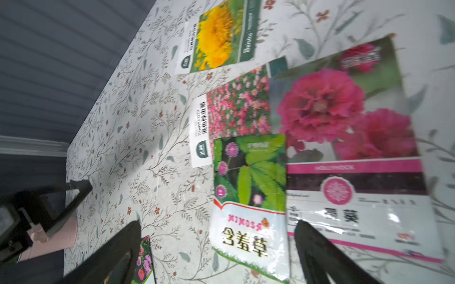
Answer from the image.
> Turn this photo 90° to the right: does the hollyhock packet near (345, 123) end up above or below the green mimosa packet near (248, 184)? Return JSON.
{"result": "below"}
> To approach the hollyhock packet near (345, 123) from the side facing the green mimosa packet near (248, 184), do I come in from the right or left, in the camera view? Return JSON.
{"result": "left"}
